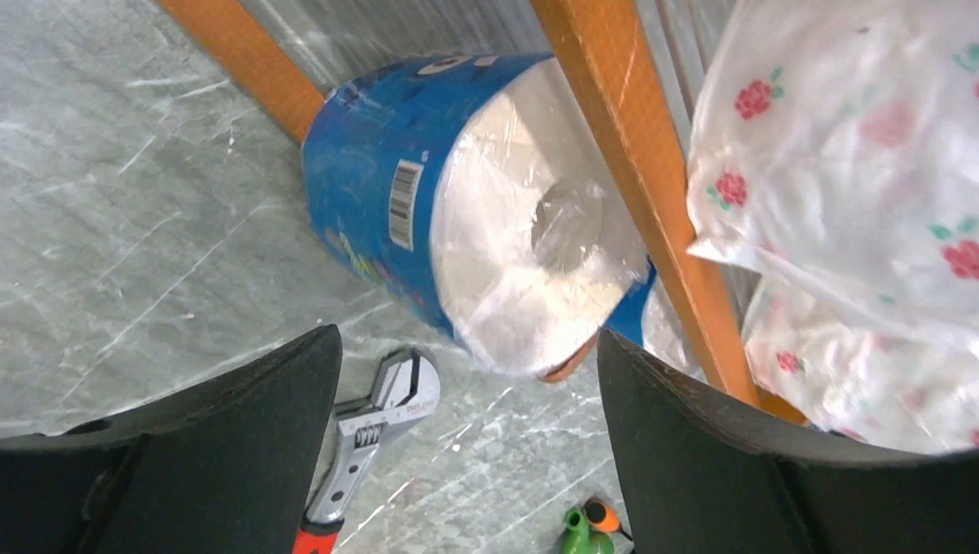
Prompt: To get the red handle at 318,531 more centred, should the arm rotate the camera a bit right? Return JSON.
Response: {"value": "no"}

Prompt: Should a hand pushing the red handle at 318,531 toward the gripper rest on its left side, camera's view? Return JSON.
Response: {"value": "yes"}

